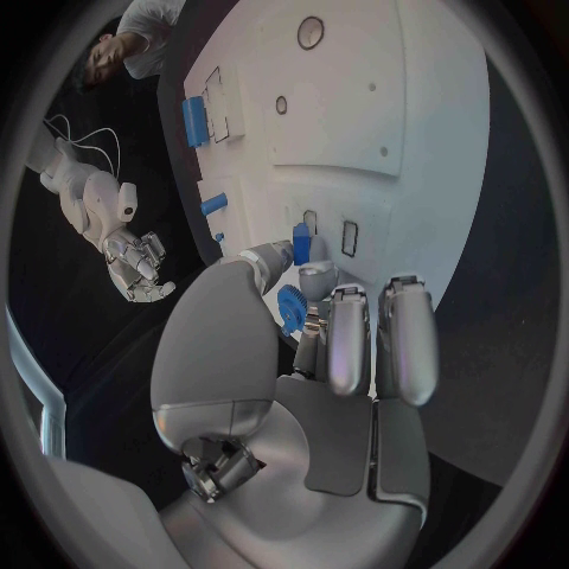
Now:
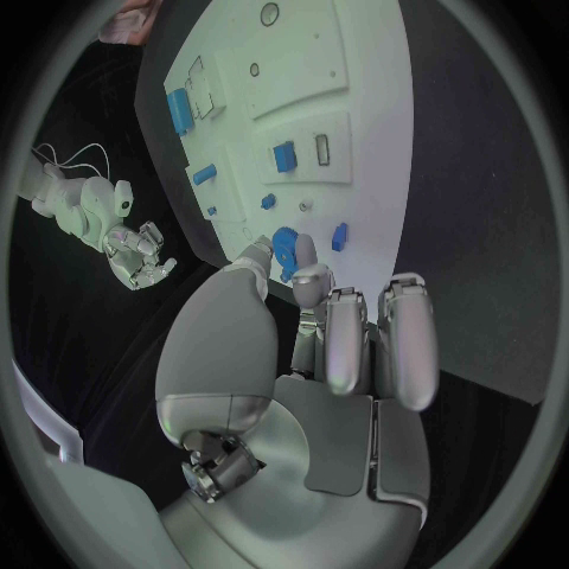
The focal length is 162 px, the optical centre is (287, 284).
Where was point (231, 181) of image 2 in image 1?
[242, 220]
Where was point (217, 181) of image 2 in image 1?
[228, 213]
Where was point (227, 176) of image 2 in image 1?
[238, 212]
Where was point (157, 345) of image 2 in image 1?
[151, 336]
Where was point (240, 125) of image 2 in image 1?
[258, 164]
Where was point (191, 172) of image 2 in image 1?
[202, 190]
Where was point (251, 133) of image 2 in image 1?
[270, 179]
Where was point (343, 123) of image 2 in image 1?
[381, 219]
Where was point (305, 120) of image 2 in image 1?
[335, 195]
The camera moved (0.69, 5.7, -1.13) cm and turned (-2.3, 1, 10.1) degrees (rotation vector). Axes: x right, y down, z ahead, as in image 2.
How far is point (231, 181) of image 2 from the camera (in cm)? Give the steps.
Match in image 1: (242, 220)
Lens distortion: too large to triangulate
Depth by eye ≈ 21.5 cm
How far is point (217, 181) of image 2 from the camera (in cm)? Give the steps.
Match in image 1: (228, 213)
Lens distortion: too large to triangulate
Depth by eye ≈ 22.5 cm
